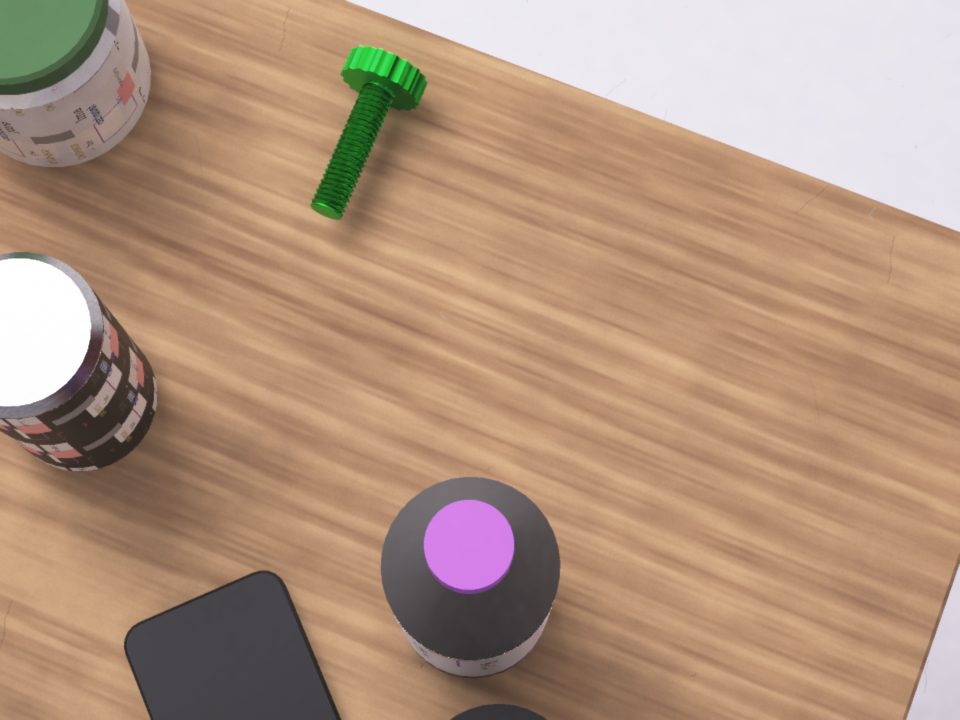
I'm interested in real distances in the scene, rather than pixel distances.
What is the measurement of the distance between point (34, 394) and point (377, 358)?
178 mm

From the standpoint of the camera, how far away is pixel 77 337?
2.181ft

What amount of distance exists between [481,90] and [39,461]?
26.4 cm

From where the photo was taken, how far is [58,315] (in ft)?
2.19

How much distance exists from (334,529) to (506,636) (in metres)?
0.17

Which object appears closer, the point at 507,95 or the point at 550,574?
the point at 550,574

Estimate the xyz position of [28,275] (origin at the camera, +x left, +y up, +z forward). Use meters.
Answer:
(0.173, 0.032, 0.671)

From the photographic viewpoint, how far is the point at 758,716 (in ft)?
2.46

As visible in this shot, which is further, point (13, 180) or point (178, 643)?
point (13, 180)

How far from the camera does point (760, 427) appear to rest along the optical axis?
2.559 feet

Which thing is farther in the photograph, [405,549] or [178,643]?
[178,643]

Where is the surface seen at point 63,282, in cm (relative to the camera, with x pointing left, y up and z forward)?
(16.0, 3.0, 67.0)

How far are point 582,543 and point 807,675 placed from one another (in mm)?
112

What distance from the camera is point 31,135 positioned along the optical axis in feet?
2.51

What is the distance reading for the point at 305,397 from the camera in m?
0.78

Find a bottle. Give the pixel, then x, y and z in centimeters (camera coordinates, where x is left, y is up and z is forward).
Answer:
(471, 575), at (0.3, -7.1, 57.9)

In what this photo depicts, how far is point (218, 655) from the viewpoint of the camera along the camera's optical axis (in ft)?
2.46

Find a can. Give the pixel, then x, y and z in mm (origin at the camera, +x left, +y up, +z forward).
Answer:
(68, 368), at (156, -3, 662)

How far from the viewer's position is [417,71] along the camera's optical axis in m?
0.79
